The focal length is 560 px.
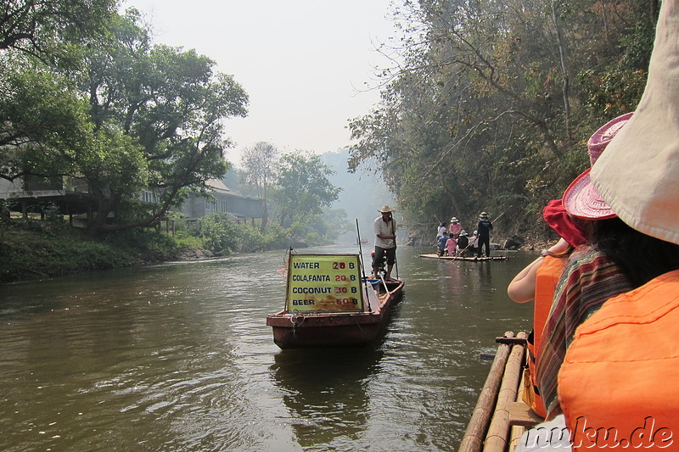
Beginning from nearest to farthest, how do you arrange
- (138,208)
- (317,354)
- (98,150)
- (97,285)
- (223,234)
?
(317,354), (97,285), (98,150), (138,208), (223,234)

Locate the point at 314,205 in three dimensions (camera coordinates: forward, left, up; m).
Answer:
(73.25, 3.29, 2.68)

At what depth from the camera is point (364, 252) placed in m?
39.2

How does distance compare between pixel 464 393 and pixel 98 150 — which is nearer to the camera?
pixel 464 393

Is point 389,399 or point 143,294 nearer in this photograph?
point 389,399

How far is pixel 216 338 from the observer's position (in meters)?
8.44

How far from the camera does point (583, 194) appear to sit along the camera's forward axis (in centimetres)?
162

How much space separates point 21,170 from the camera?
21094 millimetres

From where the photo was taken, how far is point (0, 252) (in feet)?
63.7

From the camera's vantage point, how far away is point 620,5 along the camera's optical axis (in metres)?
20.3

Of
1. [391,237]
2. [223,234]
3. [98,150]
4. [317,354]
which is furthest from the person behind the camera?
[223,234]

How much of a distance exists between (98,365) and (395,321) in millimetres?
4584

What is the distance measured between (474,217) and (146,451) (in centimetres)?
3293

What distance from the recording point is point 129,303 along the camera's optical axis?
41.3 feet

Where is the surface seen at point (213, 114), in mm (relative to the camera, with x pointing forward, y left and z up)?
(34562, 7819, 6950)

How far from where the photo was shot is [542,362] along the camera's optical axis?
133 centimetres

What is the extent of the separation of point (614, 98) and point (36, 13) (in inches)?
714

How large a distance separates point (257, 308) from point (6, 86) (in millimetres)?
13009

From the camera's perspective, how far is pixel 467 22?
71.1ft

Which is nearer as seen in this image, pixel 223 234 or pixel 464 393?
pixel 464 393

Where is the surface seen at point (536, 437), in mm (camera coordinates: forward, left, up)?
(1143, -405, -433)

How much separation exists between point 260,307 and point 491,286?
547cm

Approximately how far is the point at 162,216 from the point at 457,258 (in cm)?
2056
